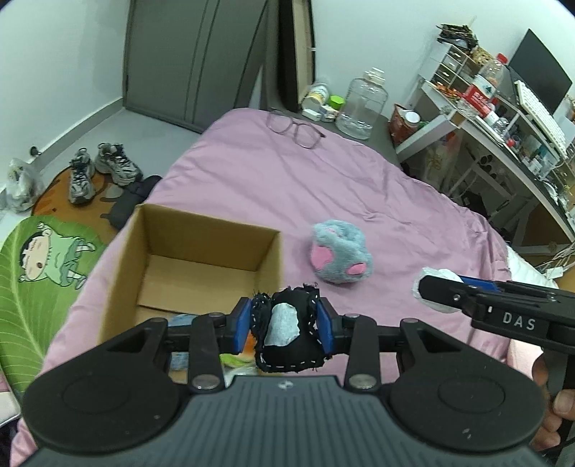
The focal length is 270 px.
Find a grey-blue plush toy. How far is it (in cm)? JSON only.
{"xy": [342, 258], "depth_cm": 34.1}
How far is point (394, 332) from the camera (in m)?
0.092
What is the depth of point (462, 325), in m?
0.384
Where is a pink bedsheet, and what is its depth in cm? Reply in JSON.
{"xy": [244, 172], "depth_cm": 45.4}
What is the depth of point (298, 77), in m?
0.704
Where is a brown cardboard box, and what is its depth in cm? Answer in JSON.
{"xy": [182, 261], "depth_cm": 31.7}
